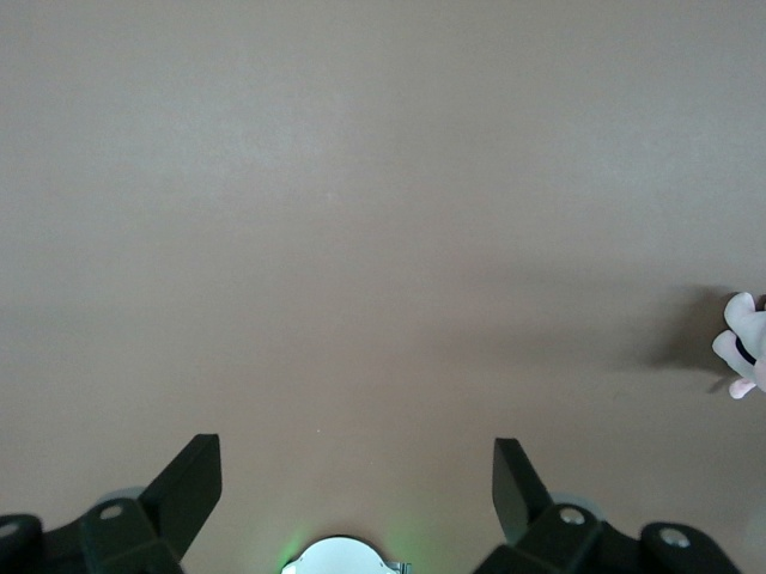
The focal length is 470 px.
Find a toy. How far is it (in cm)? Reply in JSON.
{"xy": [740, 346], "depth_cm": 57.8}
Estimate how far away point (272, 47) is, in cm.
56.2
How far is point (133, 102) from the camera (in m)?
0.581
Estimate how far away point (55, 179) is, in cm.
60.3
